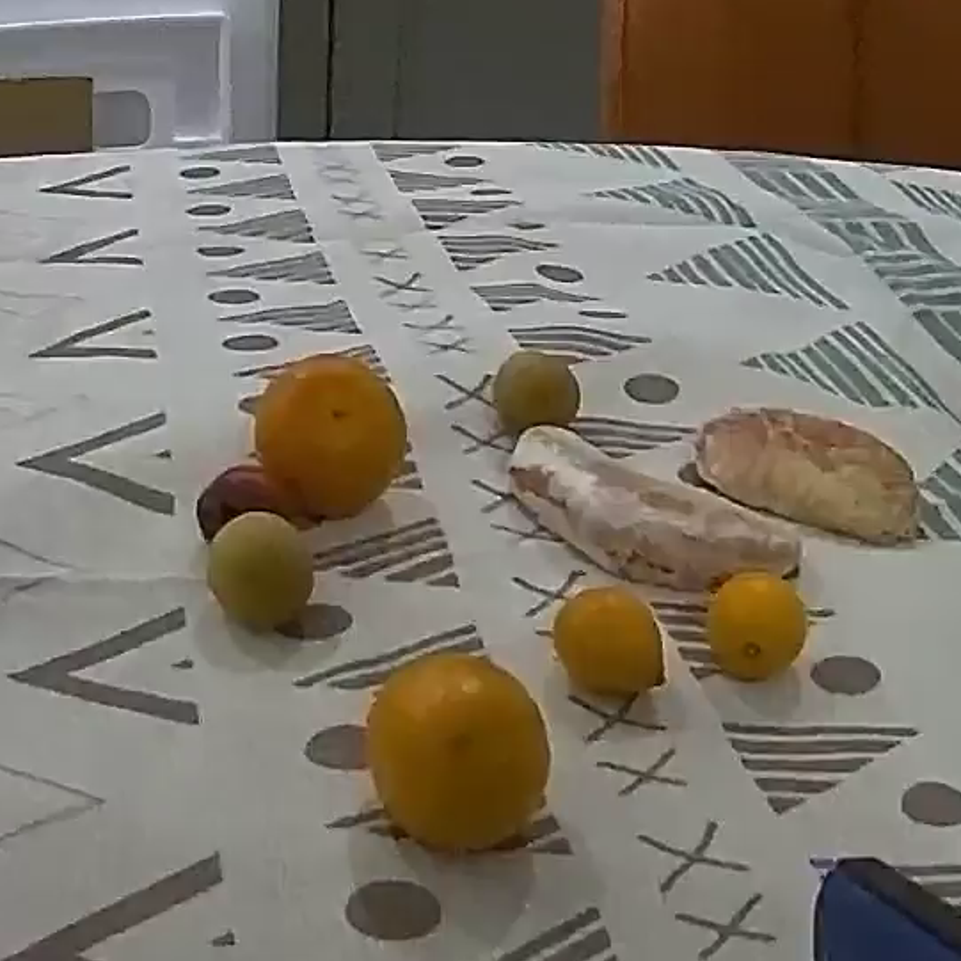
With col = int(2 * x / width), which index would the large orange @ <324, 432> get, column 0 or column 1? column 0
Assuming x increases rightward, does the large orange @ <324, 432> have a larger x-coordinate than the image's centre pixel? no
